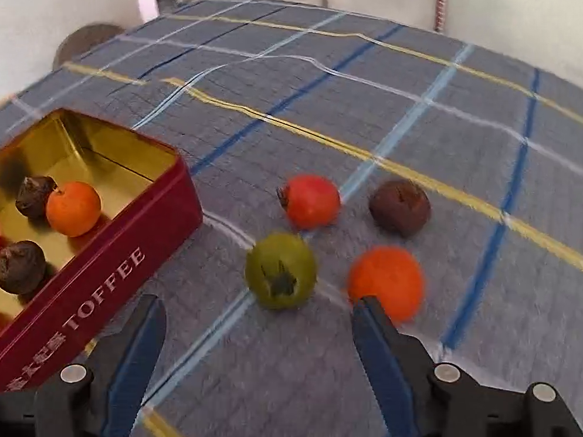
- Using the wrist camera's axes, express the position of the brown fruit located at (400, 207) relative to the small red tomato located at (309, 199) as left/right, up/down and forward/back distances. Give it in m.
- right by 0.05 metres, down by 0.00 metres and back by 0.01 metres
- The brown fruit located at (400, 207) stays where it is. Does the green fruit located at (280, 263) need to be moved left or right to reach it?
- right
- Based on the image, is the small red tomato located at (309, 199) more than 0.07 metres across? (yes/no)
- no
- Is the width of the green fruit located at (280, 263) greater than 0.02 metres? (yes/no)
- yes
